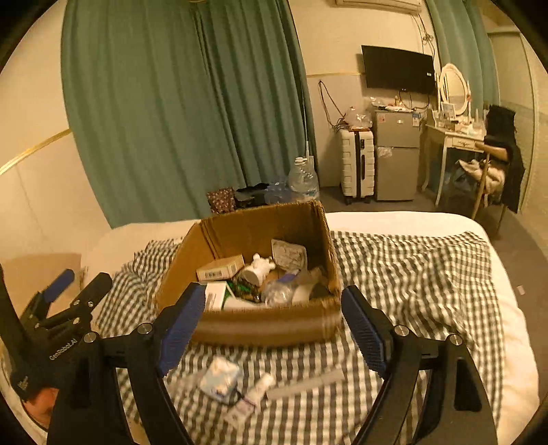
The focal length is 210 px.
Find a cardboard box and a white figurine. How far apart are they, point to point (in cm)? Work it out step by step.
Cardboard box: pixel (246, 232), depth ≈ 45.3 cm
White figurine: pixel (256, 272), depth ≈ 42.2 cm
Difference in the image plane ≈ 8.4 cm
Depth difference = 45.3 - 42.2 = 3.1 cm
Straight-line distance = √(difference in the image plane² + depth difference²) = √(8.4² + 3.1²) = 9.0 cm
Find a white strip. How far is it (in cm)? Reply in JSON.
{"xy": [334, 376], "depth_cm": 25.8}
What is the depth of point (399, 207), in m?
1.607
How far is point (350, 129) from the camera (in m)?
1.436
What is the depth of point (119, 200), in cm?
90.1
